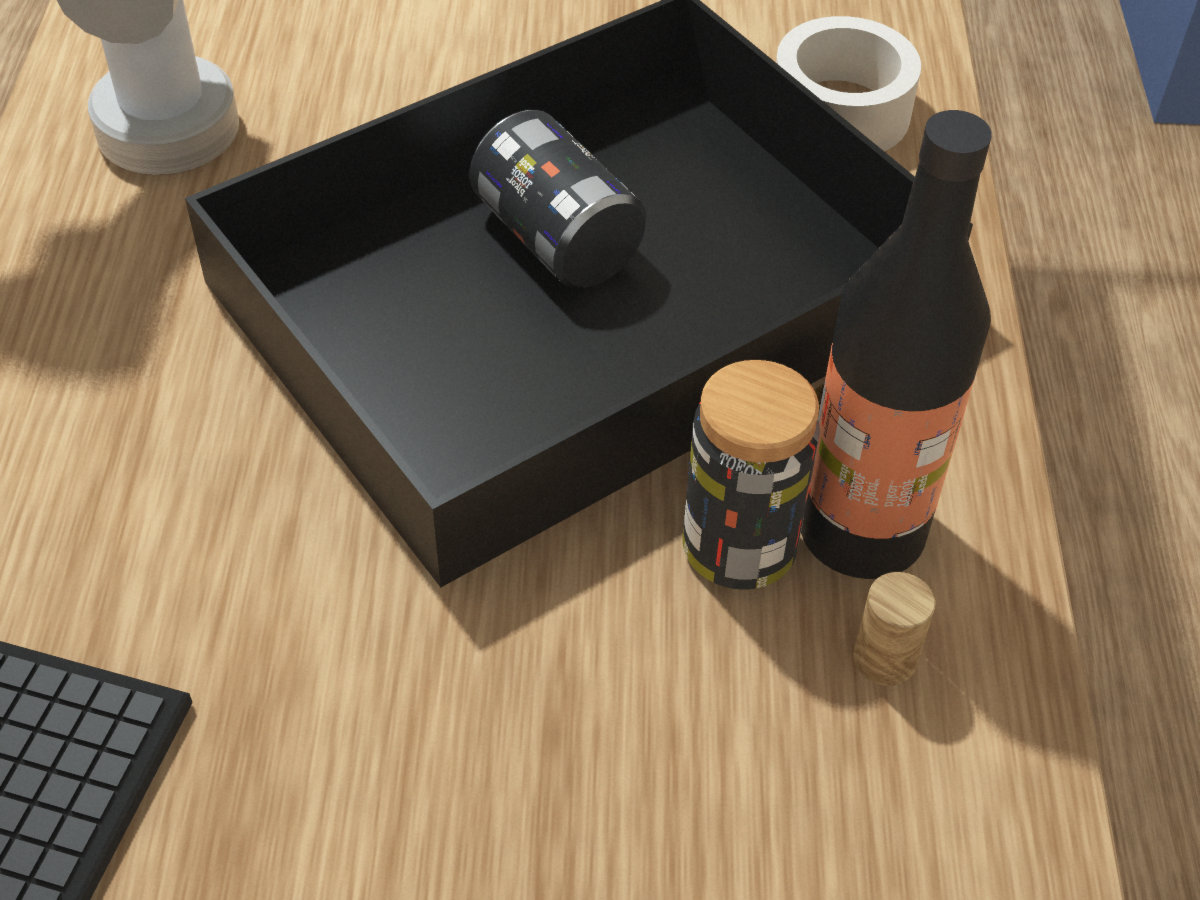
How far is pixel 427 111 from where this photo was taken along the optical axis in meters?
1.100

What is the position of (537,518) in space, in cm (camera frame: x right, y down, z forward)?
(-3.7, 4.0, 94.9)

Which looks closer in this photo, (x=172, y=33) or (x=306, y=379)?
(x=306, y=379)

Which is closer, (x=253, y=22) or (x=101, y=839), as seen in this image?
(x=101, y=839)

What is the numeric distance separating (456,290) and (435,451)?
0.139 m

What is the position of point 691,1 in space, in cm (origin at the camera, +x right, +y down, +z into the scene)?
(6.6, -32.4, 117.4)

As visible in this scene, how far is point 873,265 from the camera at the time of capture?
804 mm

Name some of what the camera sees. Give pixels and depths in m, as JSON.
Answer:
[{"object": "bottle", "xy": [902, 367], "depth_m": 0.806}]

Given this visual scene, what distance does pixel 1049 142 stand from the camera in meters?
2.375

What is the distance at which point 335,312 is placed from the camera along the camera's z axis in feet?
3.508

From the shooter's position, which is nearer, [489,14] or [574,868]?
[574,868]

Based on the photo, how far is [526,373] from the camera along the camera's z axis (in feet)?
3.406

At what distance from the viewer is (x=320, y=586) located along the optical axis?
93.5 cm

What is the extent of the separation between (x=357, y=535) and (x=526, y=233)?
0.239 meters

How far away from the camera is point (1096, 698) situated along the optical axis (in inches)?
70.20

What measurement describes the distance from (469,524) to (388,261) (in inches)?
10.40

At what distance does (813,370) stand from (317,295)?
1.085ft

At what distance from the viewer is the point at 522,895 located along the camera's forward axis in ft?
2.687
